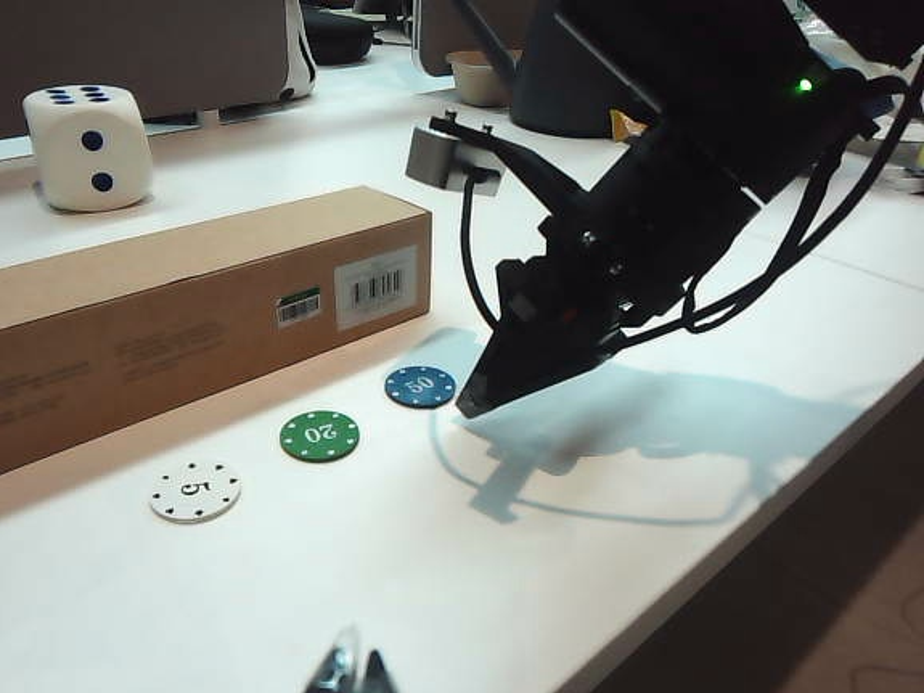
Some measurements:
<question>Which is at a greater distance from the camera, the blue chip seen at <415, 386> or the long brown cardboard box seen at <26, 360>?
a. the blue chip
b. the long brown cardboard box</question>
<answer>a</answer>
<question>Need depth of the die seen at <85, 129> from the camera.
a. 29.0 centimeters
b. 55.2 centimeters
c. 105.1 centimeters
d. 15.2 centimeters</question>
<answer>b</answer>
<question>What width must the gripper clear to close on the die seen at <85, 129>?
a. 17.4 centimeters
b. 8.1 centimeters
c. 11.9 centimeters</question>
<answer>b</answer>
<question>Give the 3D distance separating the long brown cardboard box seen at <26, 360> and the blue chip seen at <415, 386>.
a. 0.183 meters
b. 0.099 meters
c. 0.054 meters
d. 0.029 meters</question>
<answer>a</answer>
